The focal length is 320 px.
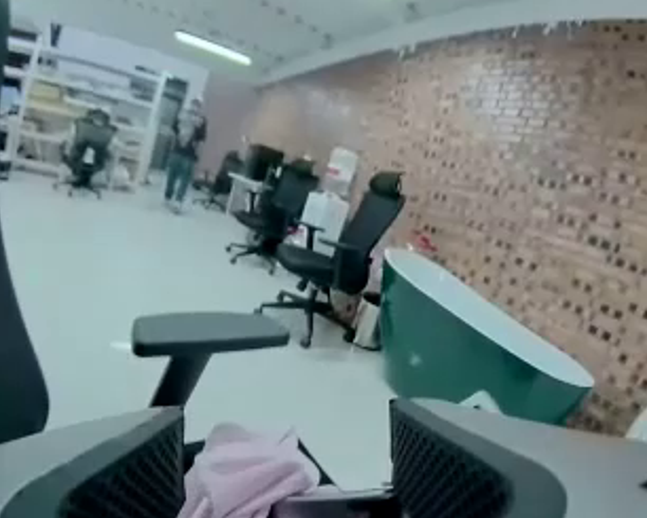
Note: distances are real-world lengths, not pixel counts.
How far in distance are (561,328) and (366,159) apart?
218.0 centimetres

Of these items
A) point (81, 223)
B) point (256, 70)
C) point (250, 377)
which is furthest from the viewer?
point (256, 70)

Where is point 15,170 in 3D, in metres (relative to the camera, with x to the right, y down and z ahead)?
(-4.511, -1.297, 3.370)

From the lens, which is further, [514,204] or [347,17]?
[347,17]

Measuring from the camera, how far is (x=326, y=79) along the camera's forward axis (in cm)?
380.1

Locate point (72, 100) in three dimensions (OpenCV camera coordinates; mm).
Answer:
(-3677, -2363, 3576)

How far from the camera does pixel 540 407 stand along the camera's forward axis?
3.885 feet

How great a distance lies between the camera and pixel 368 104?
3.10m

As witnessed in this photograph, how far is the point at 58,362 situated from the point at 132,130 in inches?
173.79

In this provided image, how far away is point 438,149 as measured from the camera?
2.38m

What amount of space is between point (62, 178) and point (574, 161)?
5.55 meters

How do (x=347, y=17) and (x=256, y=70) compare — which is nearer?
(x=347, y=17)

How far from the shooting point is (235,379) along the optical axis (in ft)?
4.66

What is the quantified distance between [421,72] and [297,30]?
7.748 feet

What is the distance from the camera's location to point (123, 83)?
13.707ft

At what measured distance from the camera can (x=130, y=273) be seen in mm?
2049

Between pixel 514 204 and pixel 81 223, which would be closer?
pixel 514 204

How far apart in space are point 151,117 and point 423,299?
4.97 meters

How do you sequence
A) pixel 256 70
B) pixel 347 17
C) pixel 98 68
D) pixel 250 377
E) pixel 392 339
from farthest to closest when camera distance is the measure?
pixel 256 70 → pixel 98 68 → pixel 347 17 → pixel 392 339 → pixel 250 377

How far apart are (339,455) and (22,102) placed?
569.9cm

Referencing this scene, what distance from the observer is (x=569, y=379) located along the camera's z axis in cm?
128.0

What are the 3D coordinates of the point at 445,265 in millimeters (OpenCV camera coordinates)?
(875, 48, 2245)

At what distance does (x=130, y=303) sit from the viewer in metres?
1.72
